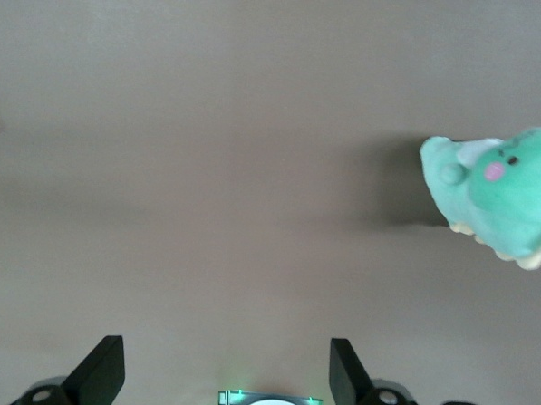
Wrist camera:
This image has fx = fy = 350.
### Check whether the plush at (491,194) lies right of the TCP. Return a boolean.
true

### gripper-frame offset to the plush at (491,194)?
right 23.2 cm; up 6.4 cm; forward 16.2 cm

